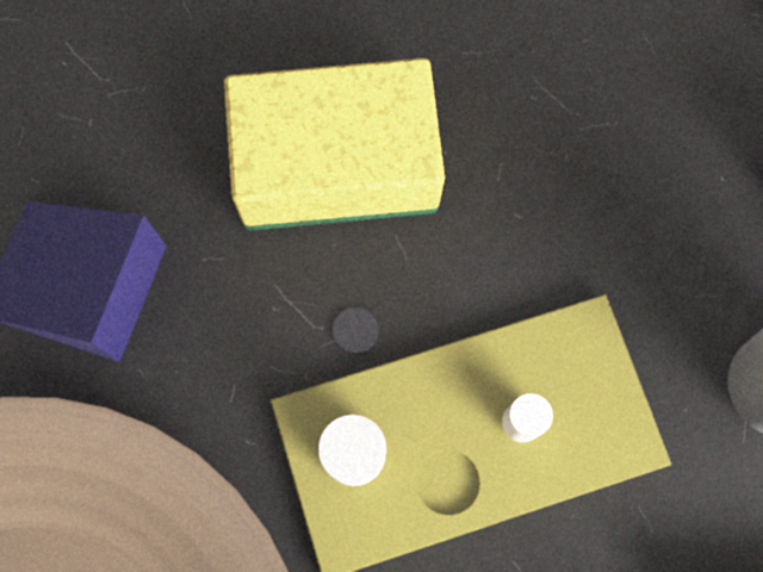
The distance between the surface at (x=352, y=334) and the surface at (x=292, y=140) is 0.087 m.
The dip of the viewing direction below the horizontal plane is 76°.
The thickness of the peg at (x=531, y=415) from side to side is 0.016 m.
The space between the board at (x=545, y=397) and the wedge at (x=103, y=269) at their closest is 0.069 m.
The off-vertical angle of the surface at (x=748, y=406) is 5°.
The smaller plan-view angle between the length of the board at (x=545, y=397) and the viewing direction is 70°.
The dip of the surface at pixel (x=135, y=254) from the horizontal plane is 90°.
